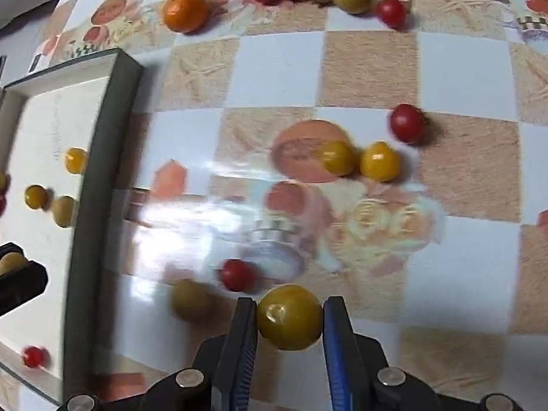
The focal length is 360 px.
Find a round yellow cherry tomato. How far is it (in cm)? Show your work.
Location: (289, 317)
Opposite edges: (289, 284), (289, 350)
Span in pixels = 350 - 284 = 66 px
Physical span ≈ 2.2 cm
Distance = focal length × physical span / span in pixels = 360 × 2.2 / 66 = 12.0 cm
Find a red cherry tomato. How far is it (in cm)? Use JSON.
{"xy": [236, 274], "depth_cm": 21.0}
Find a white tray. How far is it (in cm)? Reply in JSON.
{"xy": [108, 146], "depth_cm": 25.5}
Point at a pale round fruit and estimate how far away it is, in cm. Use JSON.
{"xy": [9, 262], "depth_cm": 15.4}
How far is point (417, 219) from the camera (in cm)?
19.9
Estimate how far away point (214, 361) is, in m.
0.086
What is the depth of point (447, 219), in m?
0.194
